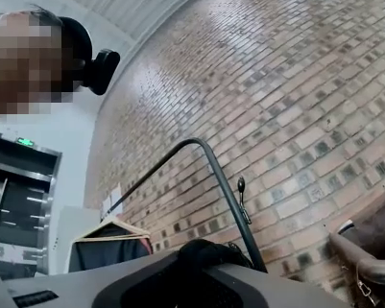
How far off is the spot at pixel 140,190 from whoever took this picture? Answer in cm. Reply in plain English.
The camera is separated from the spot at pixel 140,190 by 101.4 cm.
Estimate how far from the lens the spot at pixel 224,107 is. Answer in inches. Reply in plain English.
In camera coordinates, the spot at pixel 224,107 has a depth of 31.1 in.
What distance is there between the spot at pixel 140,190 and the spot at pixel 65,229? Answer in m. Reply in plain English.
A straight line from the spot at pixel 140,190 to the spot at pixel 65,229 would be 0.972 m long.
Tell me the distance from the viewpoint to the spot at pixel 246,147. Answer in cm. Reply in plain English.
From the lens, the spot at pixel 246,147 is about 62.6 cm away.
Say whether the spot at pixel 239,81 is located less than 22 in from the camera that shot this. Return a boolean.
False
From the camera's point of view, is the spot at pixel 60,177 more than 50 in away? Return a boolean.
True
